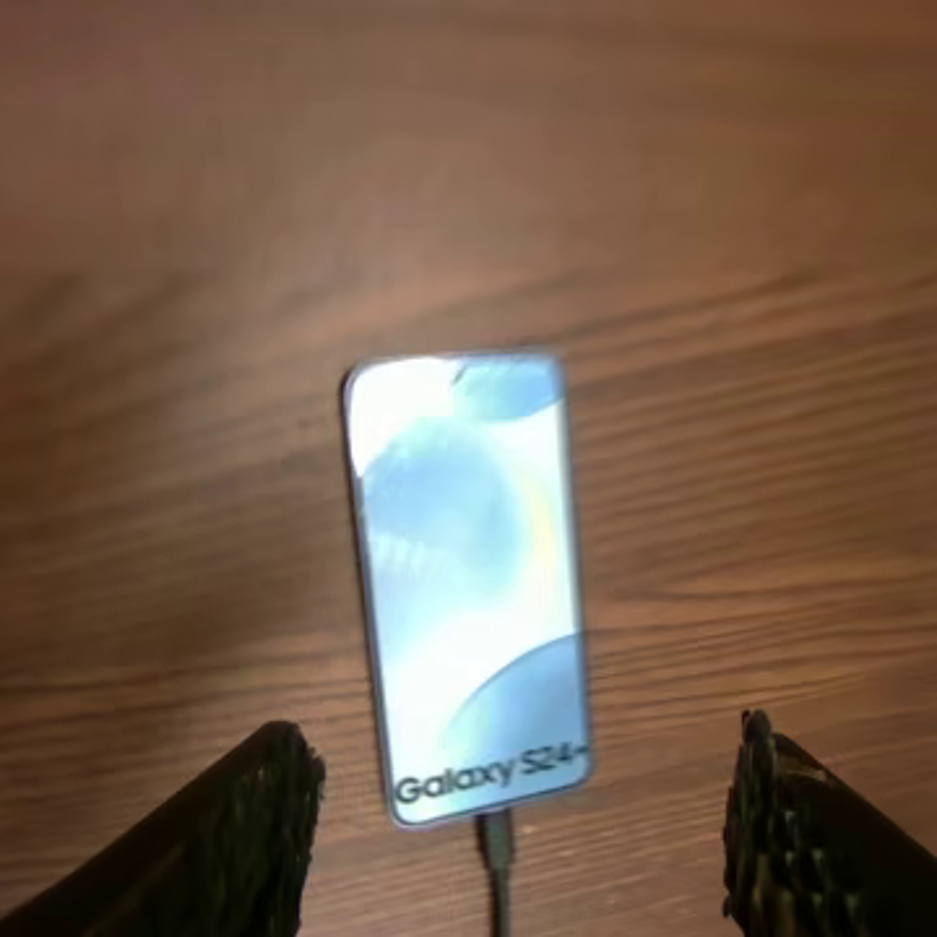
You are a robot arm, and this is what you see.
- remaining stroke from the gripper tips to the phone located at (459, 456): 188 millimetres.
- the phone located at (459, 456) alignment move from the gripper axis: Left by 24 millimetres, down by 49 millimetres.
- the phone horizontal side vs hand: Left.
